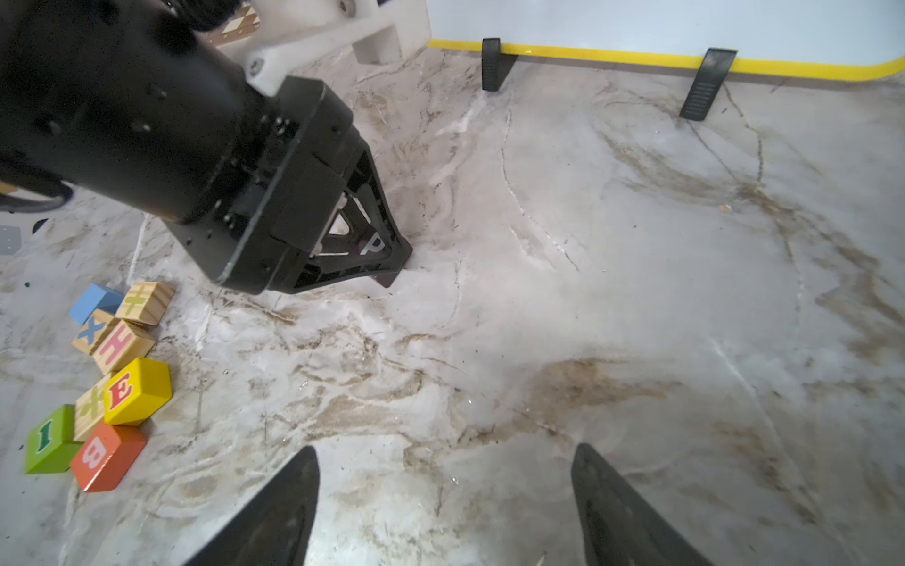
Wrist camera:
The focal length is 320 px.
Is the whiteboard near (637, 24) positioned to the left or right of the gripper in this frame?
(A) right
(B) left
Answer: A
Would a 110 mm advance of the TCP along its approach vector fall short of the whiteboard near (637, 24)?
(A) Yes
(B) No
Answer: A
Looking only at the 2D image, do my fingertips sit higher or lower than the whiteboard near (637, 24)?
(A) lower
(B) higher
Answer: A
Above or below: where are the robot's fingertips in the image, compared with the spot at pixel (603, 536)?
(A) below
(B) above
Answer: B
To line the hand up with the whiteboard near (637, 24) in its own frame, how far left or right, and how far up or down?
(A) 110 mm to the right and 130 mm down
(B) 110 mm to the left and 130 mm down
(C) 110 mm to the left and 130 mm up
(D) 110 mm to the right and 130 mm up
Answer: D
